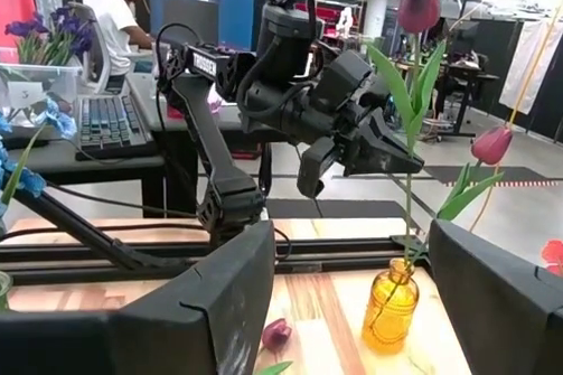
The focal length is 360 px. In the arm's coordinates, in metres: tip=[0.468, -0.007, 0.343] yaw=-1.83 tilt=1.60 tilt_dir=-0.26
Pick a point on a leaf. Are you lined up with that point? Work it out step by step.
Leaf: pixel (452, 208)
Spot straight below the gripper: below the image
Offset right in the image: about 0.164 m
Offset up in the image: about 0.299 m
Image right, in the arm's axes = (cos(yaw), sin(yaw)) = (cos(-1.83), sin(-1.83)) = (-0.256, -0.967)
Image up, in the arm's axes = (-sin(yaw), cos(yaw)) = (0.967, -0.256)
Move = offset right * image right + offset up * image up = 0.164 * (-0.256, -0.967) + 0.299 * (0.967, -0.256) = (0.247, -0.235) m
Goal = tip + move = (0.468, -0.007) + (0.247, -0.235) = (0.715, -0.242) m
Length of the move = sqrt(0.247^2 + (-0.235)^2) = 0.341 m
Lined up (within 0.02 m)? 0.341 >= 0.02, so no
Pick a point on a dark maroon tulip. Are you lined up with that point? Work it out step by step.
Dark maroon tulip: pixel (275, 334)
Spot straight below the gripper: below the image
Offset right in the image: about -0.029 m
Offset up in the image: about 0.281 m
Image right, in the arm's axes = (cos(yaw), sin(yaw)) = (cos(-1.83), sin(-1.83)) = (-0.256, -0.967)
Image up, in the arm's axes = (-sin(yaw), cos(yaw)) = (0.967, -0.256)
Move = offset right * image right + offset up * image up = -0.029 * (-0.256, -0.967) + 0.281 * (0.967, -0.256) = (0.279, -0.044) m
Goal = tip + move = (0.468, -0.007) + (0.279, -0.044) = (0.747, -0.051) m
Length of the move = sqrt(0.279^2 + (-0.044)^2) = 0.282 m
Lined up (within 0.02 m)? 0.282 >= 0.02, so no
